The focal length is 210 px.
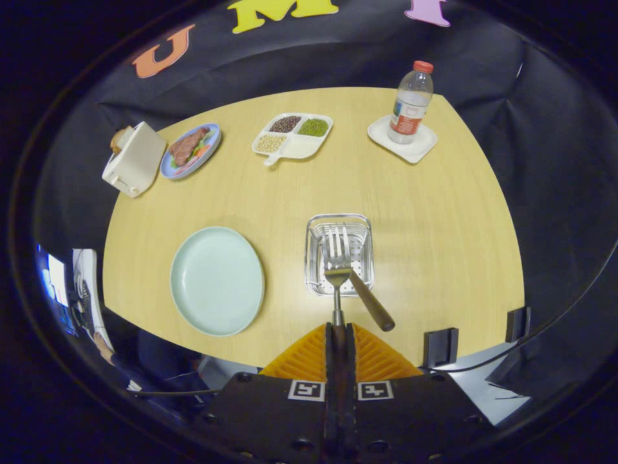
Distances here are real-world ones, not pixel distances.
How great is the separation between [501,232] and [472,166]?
17.7 cm

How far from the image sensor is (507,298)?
0.713 feet

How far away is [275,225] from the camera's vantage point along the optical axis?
35.6 cm

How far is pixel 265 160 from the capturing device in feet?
1.274

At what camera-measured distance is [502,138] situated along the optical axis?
0.488m

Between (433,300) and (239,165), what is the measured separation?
0.482 metres

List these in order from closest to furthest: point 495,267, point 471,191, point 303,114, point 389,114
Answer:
point 495,267, point 471,191, point 389,114, point 303,114

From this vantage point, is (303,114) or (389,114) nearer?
(389,114)

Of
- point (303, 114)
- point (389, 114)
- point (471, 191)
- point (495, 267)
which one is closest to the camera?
point (495, 267)

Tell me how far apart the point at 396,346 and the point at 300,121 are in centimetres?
55.1

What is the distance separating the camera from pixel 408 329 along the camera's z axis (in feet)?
0.826

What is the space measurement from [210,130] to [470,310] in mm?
775

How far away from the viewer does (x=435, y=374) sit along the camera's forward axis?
0.056m

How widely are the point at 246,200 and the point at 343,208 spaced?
18.8 cm

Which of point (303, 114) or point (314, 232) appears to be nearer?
point (314, 232)

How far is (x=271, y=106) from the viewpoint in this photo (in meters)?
0.502

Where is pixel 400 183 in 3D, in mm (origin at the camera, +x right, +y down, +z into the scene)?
(161, -102, 337)

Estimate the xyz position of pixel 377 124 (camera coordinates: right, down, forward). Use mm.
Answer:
(142, -283, 390)

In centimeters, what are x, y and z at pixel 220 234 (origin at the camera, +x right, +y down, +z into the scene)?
(-15.9, 0.5, 34.7)

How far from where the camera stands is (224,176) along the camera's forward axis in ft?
1.394

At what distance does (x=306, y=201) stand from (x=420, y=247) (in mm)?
212

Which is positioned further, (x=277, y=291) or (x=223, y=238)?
(x=223, y=238)

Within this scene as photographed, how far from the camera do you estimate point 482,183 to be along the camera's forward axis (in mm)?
300
